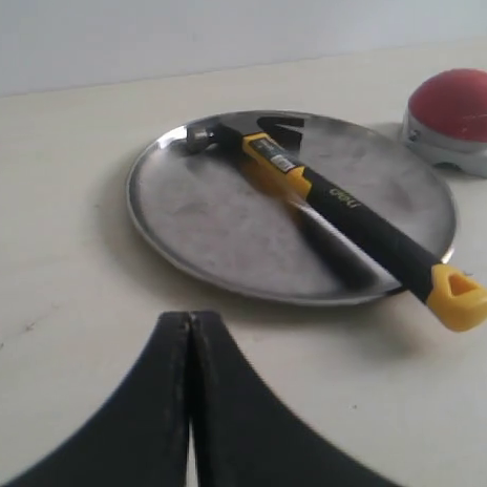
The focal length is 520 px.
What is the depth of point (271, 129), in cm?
50.0
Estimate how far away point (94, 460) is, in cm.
6.3
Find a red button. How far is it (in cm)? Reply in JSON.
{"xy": [467, 104], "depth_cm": 44.2}
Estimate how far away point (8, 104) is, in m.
0.569
